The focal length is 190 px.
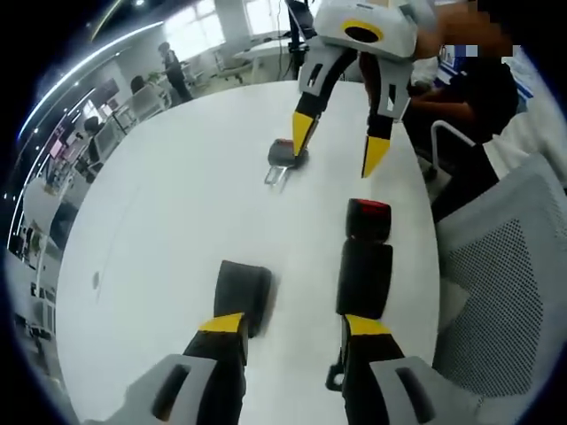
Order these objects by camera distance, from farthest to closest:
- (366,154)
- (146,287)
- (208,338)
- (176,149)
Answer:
(176,149), (146,287), (366,154), (208,338)

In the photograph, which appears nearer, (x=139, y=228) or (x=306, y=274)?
(x=306, y=274)

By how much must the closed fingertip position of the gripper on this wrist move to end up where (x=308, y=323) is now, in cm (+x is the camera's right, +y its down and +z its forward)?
(1.4, 3.5, 4.6)

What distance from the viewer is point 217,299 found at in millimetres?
158

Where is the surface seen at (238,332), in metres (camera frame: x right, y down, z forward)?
(-0.028, 0.057, 0.086)

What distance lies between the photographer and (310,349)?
0.15m

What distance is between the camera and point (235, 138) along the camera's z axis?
0.30 metres

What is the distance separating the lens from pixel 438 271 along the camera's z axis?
0.16 metres

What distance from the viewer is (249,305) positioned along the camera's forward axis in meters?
0.15

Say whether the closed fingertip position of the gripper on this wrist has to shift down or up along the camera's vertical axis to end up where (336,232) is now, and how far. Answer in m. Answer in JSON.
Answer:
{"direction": "up", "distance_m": 0.051}

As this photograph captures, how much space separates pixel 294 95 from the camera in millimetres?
369

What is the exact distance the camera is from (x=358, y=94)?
0.35 metres

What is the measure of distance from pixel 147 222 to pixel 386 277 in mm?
341

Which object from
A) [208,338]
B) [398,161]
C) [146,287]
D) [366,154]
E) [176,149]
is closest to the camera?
[208,338]

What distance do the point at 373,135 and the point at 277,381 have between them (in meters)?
0.25

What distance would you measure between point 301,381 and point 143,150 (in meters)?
0.60

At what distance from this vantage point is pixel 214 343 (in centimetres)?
7.2

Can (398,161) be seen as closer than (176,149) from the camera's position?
Yes

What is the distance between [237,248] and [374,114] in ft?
0.65

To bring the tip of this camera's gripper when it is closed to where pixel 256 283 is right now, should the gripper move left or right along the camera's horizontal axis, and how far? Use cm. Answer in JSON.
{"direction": "left", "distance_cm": 3.4}

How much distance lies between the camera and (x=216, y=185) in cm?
25.6

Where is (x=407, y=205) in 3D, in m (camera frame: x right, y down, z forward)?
(0.150, -0.026, 0.206)

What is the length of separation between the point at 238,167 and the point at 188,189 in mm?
89

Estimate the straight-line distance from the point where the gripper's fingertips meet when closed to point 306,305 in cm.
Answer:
5.9

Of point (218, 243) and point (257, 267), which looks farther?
point (218, 243)

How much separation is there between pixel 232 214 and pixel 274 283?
102 mm

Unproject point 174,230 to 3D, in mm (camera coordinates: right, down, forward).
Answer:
(-163, 7, 229)
